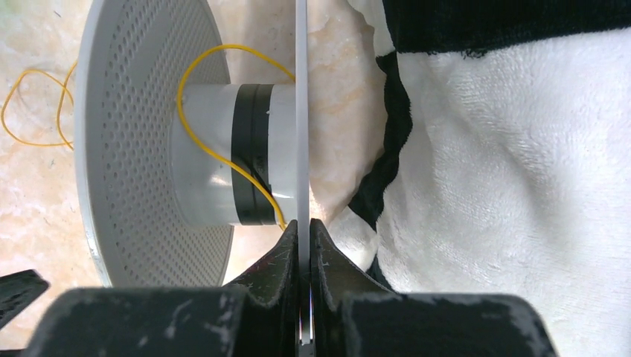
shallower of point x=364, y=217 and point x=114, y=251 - Point x=114, y=251
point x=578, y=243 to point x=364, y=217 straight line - 167 mm
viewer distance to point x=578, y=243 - 113 mm
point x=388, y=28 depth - 191 mm
